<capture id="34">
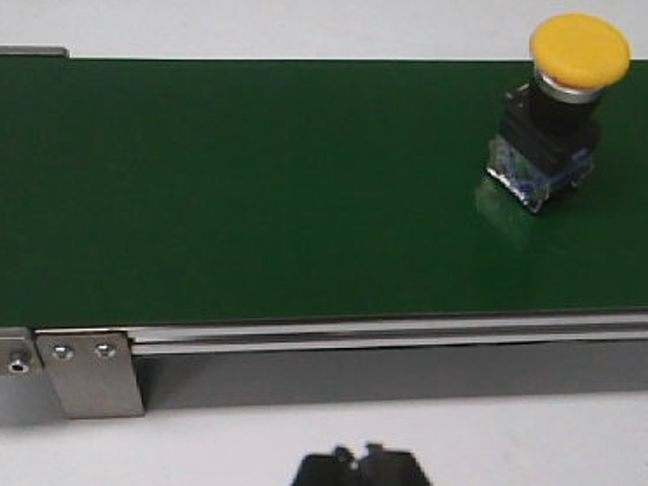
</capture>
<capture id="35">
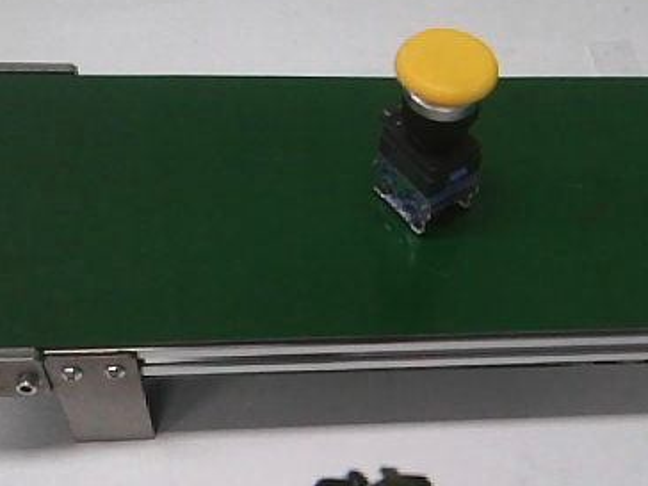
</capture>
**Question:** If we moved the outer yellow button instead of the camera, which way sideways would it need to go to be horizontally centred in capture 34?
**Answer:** Left

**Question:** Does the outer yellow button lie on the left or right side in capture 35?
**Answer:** Right

